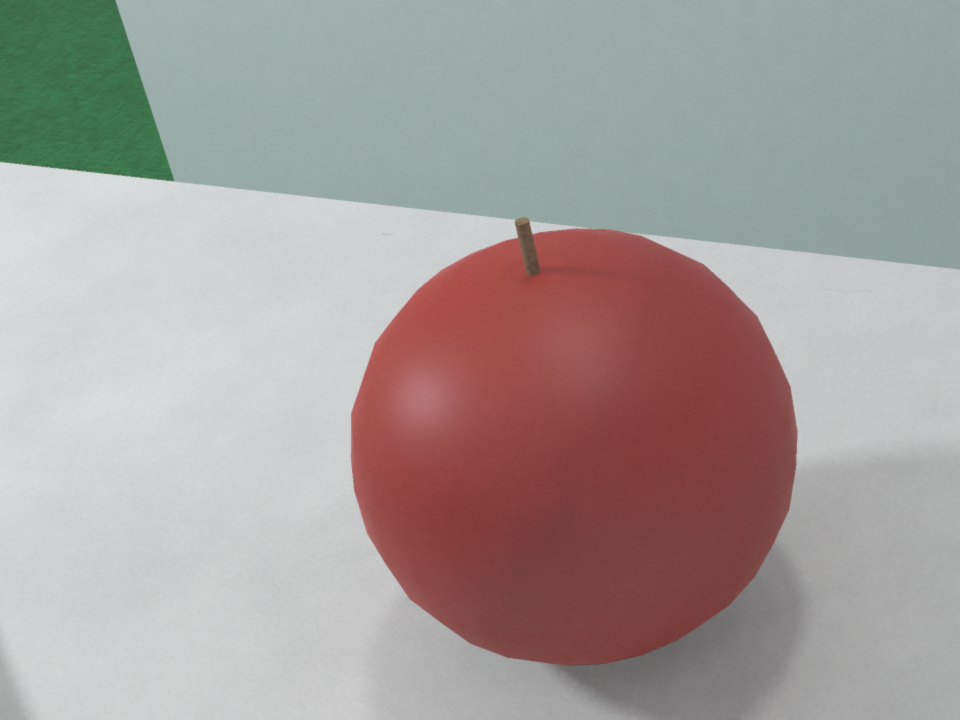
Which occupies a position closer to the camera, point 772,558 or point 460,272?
point 460,272

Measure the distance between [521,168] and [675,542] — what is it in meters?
0.638

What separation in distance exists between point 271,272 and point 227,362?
0.041 metres

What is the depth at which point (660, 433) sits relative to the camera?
1.117ft

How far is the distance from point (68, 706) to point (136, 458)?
0.269 ft

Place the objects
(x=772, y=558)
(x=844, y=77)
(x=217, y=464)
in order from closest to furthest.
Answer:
1. (x=772, y=558)
2. (x=217, y=464)
3. (x=844, y=77)

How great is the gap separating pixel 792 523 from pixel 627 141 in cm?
53.9

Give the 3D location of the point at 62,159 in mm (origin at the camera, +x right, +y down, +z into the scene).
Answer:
(-424, -204, 2120)

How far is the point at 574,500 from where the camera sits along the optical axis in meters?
0.339

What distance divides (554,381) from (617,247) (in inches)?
1.36

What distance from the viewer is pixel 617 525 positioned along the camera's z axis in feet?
1.116

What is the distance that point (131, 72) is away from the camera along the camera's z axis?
2.271 m

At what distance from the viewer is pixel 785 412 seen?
0.361 m

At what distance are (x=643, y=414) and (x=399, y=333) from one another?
1.93 inches

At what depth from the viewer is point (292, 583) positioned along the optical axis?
16.65 inches

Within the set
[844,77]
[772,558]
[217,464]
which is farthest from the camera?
[844,77]

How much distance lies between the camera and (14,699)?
41.0 centimetres

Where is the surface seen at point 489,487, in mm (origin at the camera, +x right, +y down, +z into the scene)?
(2, 21, 342)

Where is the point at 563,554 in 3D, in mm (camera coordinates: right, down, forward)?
(14, 32, 342)

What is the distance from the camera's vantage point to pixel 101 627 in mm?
424

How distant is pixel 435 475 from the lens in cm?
34.7

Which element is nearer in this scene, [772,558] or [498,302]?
[498,302]

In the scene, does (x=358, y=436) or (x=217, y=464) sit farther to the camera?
(x=217, y=464)
